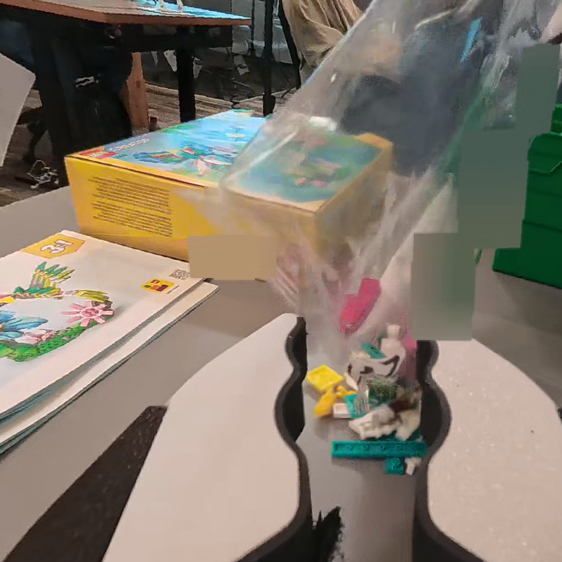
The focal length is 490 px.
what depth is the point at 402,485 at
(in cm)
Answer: Roughly 20.7 centimeters
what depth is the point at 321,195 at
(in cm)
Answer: Roughly 12.4 centimeters
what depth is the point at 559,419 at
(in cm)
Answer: Roughly 8.1 centimeters
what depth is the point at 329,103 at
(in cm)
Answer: Roughly 12.6 centimeters
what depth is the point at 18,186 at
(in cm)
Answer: Roughly 258.4 centimeters
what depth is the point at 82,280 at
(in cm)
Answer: Roughly 35.3 centimeters
